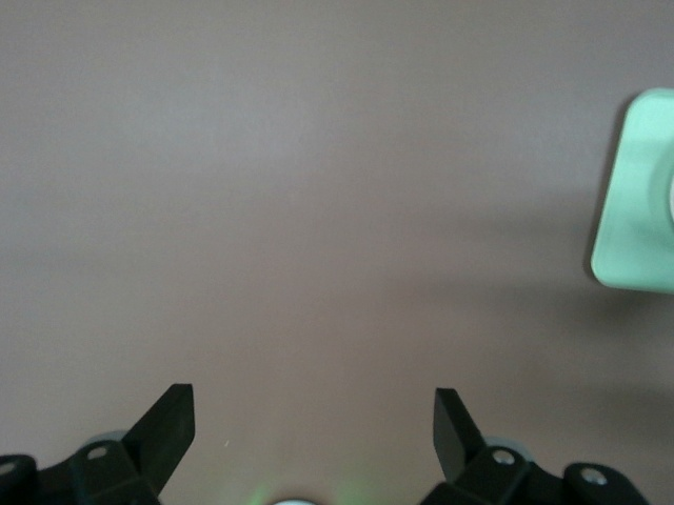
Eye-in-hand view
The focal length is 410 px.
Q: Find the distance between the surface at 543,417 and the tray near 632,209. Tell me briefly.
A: Roughly 13.3in.
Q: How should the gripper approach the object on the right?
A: Move right, then grip its edge gently.
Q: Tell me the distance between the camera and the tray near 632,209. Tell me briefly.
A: About 22.4in.
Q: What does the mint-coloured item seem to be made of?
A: It seems to be made of smooth plastic.
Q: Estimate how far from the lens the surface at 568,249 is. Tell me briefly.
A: Roughly 23.1in from the viewpoint.
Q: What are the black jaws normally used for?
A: Gripping and holding objects.
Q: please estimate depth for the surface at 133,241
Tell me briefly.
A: Looks like 24.2in.
